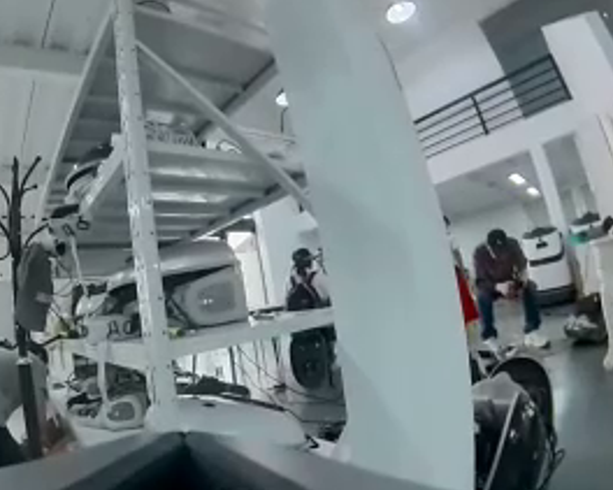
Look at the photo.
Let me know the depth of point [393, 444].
Maybe 0.703m.
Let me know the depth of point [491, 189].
Maybe 6.135m.
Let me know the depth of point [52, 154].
Maybe 2.683m.
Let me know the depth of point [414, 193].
Maybe 0.795m.
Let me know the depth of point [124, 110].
Maybe 0.592m.
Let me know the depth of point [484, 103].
Maybe 5.386m.
